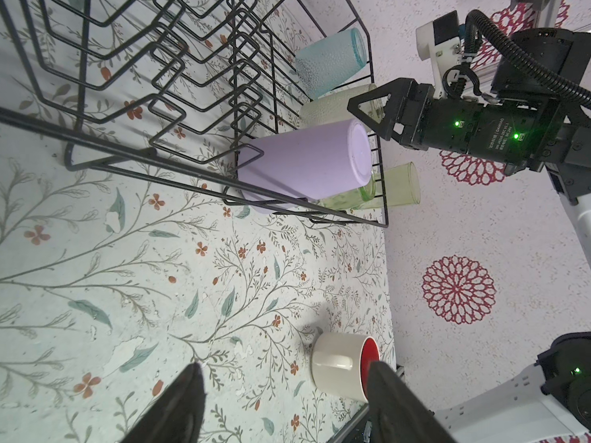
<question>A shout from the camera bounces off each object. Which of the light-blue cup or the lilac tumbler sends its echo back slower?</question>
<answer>the light-blue cup</answer>
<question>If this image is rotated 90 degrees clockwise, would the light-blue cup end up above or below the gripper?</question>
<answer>below</answer>
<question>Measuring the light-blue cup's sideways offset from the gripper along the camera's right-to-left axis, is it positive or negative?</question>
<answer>negative</answer>
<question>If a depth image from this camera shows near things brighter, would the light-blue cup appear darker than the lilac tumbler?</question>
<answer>yes</answer>
